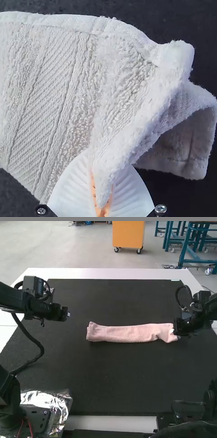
| more distant of the point at (190,31) / the point at (21,8) | The point at (21,8) |
| the point at (134,16) camera distance | 15.3 centimeters |
| the point at (158,24) range from camera | 14.9 centimeters |
| the point at (29,9) camera depth | 17.3 centimeters |
| the point at (182,32) range from camera | 14.4 centimeters |
